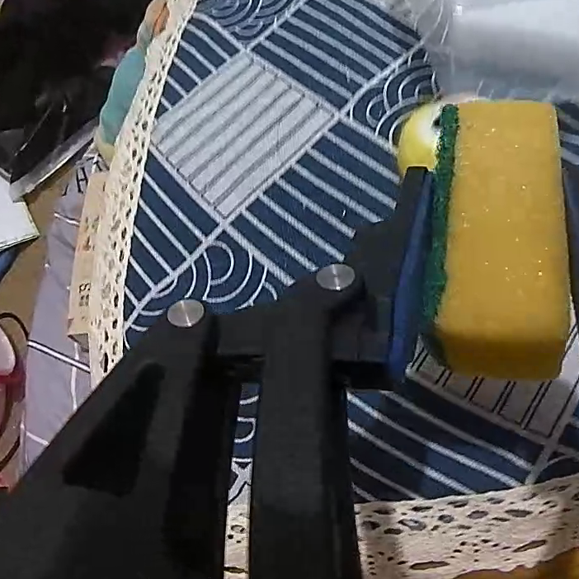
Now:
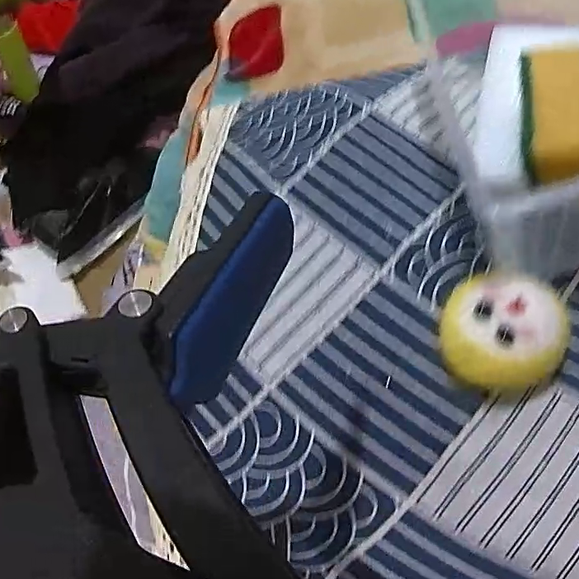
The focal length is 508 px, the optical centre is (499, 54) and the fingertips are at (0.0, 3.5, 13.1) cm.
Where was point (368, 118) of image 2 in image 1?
out of view
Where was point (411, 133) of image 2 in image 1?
[372, 0]
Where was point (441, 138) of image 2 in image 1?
[401, 5]
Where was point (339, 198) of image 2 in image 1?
[301, 53]
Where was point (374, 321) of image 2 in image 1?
[331, 157]
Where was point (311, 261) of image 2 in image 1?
[272, 106]
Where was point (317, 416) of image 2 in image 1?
[271, 249]
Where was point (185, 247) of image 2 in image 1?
[148, 103]
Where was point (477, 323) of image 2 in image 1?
[436, 131]
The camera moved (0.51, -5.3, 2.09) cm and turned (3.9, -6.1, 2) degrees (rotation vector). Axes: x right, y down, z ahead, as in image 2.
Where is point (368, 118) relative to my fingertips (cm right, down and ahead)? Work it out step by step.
Same point in image 1: out of view, so can't triangulate
Depth by eye ≈ 28.0 cm
Right of the camera ≈ -7.5 cm
Down from the camera ≈ 3.6 cm
From the fingertips = (right, down, depth) − fingertips = (-7.5, 3.6, 28.0) − (0.0, 3.5, 13.1) = (-7.5, 0.1, 14.9) cm
Between the fingers? no
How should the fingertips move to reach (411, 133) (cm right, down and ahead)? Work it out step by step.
Same point in image 1: (372, 0)
Lens distortion: small
Corrected for the turn = (372, 0) rotated by (-3.9, 6.1, -2) degrees = (427, 39)
Parallax in y = 39 − 133 = -94 px
Pixels from centre = 39 − 54 = -15 px
Depth = (focal length × move down − pixels from centre × move ahead) / parallax = (508 × (-5.3) − (-15) × 2.09) / (-94) = (-2692.4 − (-31.35)) / (-94) = -2661.05 / (-94) = 28.3 cm
Right of the camera = (x − centre x) × depth / focal length = (411 − 499) × 28.3 / 508 = -4.9 cm
Down from the camera = (y − centre y) × depth / focal length = (133 − 54) × 28.3 / 508 = 4.4 cm
From the fingertips = (right, down, depth) − fingertips = (-4.9, 4.4, 28.3) − (0.0, 3.5, 13.1) = (-4.9, 0.9, 15.2) cm
Between the fingers? no
